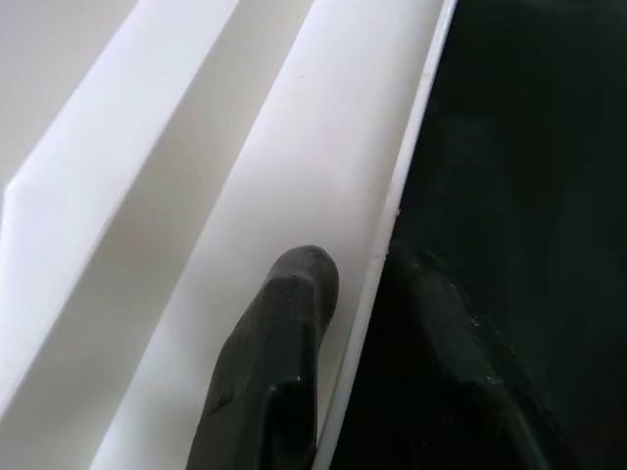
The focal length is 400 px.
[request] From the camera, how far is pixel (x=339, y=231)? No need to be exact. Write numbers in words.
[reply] five inches
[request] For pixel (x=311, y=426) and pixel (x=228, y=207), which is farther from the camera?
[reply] pixel (x=228, y=207)
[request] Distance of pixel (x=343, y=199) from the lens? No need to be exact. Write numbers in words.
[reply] five inches
